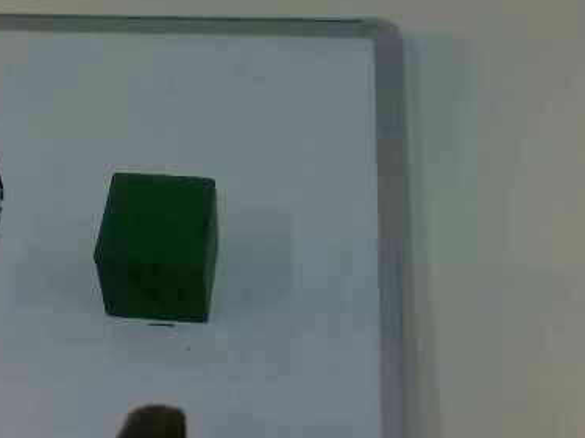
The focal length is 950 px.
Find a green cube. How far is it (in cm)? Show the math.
Location: (156, 243)
Edge pixels: (151, 318), (161, 175)
Span in the image = √((161 − 151)² + (318 − 175)²) = 143 px
Actual span ≈ 6.7 cm
Distance = focal length × actual span ÷ span in the image = 950 × 6.7 ÷ 143 = 44.5 cm
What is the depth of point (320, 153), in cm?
51.3
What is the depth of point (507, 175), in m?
0.500
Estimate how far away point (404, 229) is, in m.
0.477
